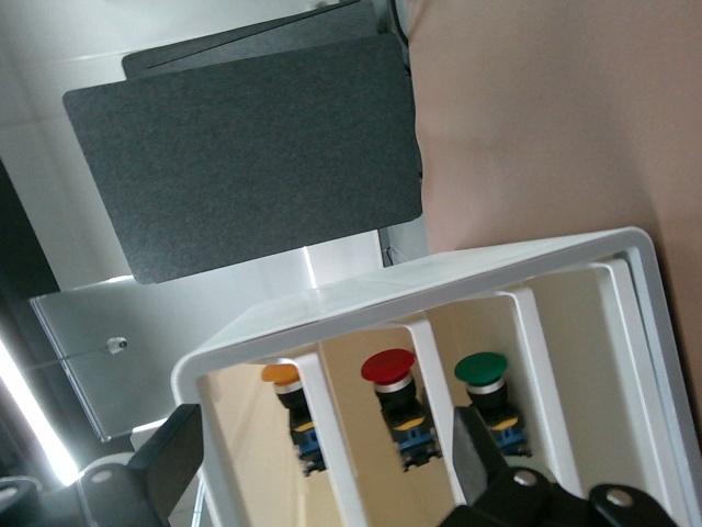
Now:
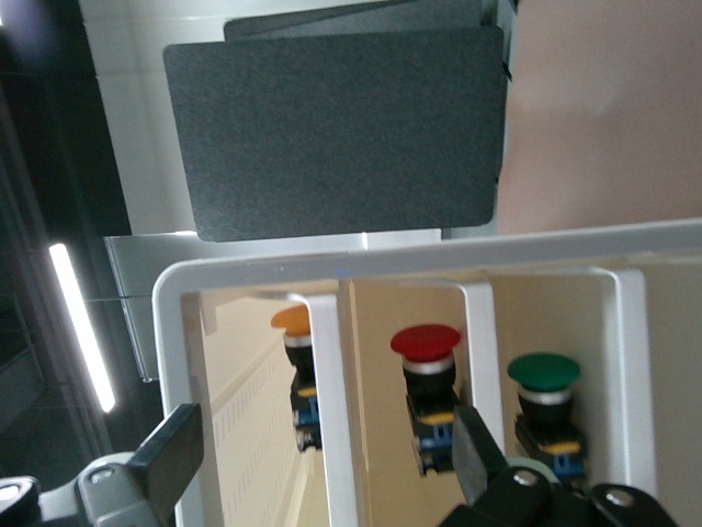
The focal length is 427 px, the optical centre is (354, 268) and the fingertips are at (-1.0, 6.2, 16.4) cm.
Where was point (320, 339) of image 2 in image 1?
[310, 387]
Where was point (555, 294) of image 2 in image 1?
[477, 310]
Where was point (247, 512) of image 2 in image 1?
out of view
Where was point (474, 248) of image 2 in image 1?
[410, 298]
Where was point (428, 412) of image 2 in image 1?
[401, 421]
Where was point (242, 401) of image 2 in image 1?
[248, 445]
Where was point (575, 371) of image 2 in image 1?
[503, 363]
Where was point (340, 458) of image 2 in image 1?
[343, 473]
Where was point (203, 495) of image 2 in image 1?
[240, 525]
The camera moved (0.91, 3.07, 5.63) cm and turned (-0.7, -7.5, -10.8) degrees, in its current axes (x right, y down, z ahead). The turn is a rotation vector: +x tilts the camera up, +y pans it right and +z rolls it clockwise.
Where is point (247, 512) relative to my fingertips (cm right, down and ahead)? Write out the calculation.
Match in image 1: out of view, so can't triangulate
Depth: about 25.2 cm
Right of the camera: about -6.4 cm
Down from the camera: about 14.6 cm
From the fingertips = (right, down, depth) - fingertips = (-6.4, 14.6, 25.2) - (-1.0, 6.2, 16.4) = (-5.4, 8.4, 8.8) cm
Between the fingers? no
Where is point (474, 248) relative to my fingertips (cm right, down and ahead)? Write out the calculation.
Match in image 1: (410, 298)
Lens distortion: small
Corrected for the turn = (410, 298) rotated by (0.7, 7.5, 10.8) degrees = (461, 309)
Disparity in y = 309 - 248 = 61 px
Pixels from centre = 309 - 268 = 41 px
Depth = (focal length * move down - pixels from centre * move ahead) / disparity = (427 * 3.07 - 41 * 5.63) / 61 = (1310.89 - 230.83) / 61 = 1080.06 / 61 = 17.7 cm
Right of the camera = (x - centre x) * depth / focal length = (474 - 354) * 17.7 / 427 = 5.0 cm
Down from the camera = (y - centre y) * depth / focal length = (248 - 268) * 17.7 / 427 = -0.8 cm
From the fingertips = (right, down, depth) - fingertips = (5.0, -0.8, 17.7) - (-1.0, 6.2, 16.4) = (6.0, -7.0, 1.3) cm
Between the fingers? no
